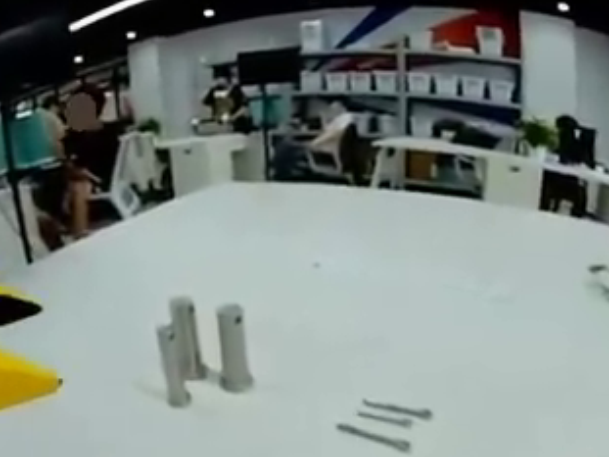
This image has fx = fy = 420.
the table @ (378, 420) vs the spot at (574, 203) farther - the spot at (574, 203)
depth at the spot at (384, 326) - 39 centimeters
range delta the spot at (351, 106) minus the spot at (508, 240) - 483 centimeters
